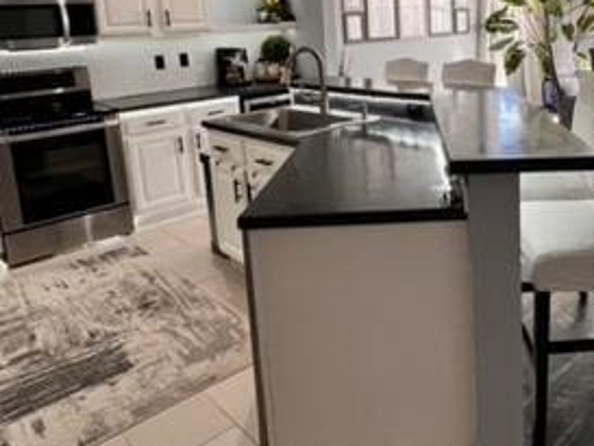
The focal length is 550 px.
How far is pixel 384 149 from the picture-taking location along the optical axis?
2.00 metres

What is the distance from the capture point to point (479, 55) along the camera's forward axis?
21.9 feet

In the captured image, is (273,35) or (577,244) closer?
(577,244)

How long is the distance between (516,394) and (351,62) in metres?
4.45

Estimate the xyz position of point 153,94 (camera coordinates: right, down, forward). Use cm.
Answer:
(-106, -101, 436)

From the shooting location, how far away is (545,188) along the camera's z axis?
86.7 inches

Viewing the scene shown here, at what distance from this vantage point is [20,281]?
3.54 metres

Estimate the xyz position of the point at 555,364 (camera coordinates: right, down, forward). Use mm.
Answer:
(1036, 550, 2184)

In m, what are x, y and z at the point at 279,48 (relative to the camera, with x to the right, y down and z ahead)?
(-0.13, -1.48, 4.57)

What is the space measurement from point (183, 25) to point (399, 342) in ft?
10.8

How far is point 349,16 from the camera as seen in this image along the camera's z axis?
5310 millimetres

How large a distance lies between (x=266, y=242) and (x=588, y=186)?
1.47 meters

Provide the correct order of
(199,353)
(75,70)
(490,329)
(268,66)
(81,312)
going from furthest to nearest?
1. (268,66)
2. (75,70)
3. (81,312)
4. (199,353)
5. (490,329)

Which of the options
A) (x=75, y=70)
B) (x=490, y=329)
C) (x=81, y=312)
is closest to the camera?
(x=490, y=329)

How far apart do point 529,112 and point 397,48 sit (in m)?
4.26

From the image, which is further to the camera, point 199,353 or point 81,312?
point 81,312

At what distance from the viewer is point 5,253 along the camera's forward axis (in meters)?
3.65

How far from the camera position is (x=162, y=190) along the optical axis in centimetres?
407

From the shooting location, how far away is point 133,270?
3.47 metres

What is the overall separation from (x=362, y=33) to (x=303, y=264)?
447cm

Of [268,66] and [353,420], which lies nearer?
[353,420]

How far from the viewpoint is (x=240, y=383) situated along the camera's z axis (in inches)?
93.6

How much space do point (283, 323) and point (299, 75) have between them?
345 centimetres
